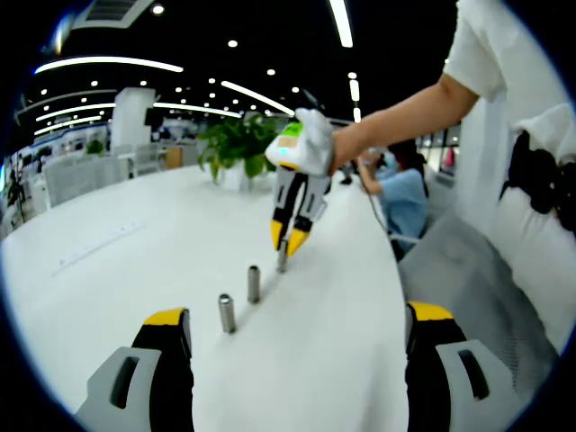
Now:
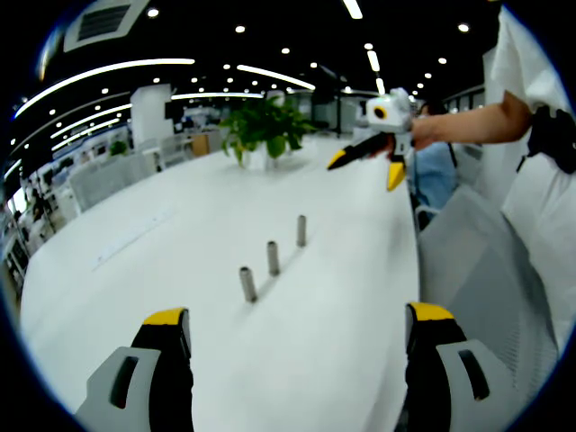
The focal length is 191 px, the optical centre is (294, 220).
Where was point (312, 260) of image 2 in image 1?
[294, 288]
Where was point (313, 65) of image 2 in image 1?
[295, 89]
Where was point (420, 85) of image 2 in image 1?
hidden
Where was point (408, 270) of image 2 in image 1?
[392, 297]
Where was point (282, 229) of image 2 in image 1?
[259, 252]
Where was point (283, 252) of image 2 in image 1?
[264, 278]
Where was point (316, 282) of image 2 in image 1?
[300, 311]
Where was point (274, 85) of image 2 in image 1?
[253, 106]
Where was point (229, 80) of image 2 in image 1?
[212, 95]
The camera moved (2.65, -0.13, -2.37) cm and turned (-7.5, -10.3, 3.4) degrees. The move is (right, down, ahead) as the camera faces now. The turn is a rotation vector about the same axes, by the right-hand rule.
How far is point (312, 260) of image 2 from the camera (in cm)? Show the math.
In image 1: (294, 288)
Lens distortion: small
With the camera's turn undone = (294, 288) rotated by (7.5, 10.3, -3.4) degrees = (331, 261)
Shift in x = 331 − 312 = 19 px
Pixels from centre = 331 − 294 = 37 px
Depth = (focal length × move right − pixels from centre × move ahead) / shift = (191 × 2.65 − 37 × (-2.37)) / 19 = (506.15 − (-87.69)) / 19 = 593.84 / 19 = 31.3 cm
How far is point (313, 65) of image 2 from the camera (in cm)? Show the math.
In image 1: (295, 89)
Lens distortion: too large to triangulate
Estimated depth ≈ 391.2 cm
